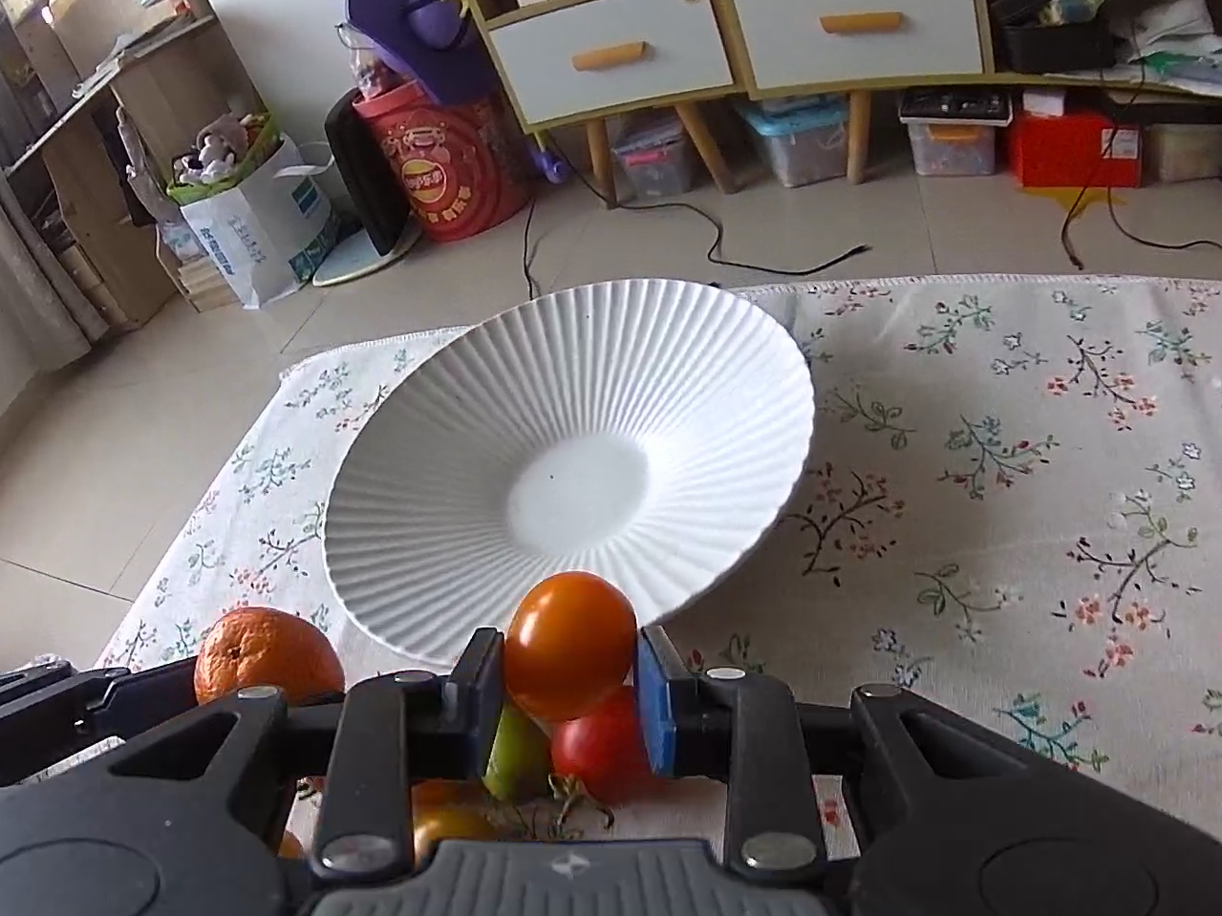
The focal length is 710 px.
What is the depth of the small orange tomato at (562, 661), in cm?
14.8
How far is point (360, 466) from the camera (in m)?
0.317
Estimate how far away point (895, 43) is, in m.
0.795
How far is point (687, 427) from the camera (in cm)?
29.3
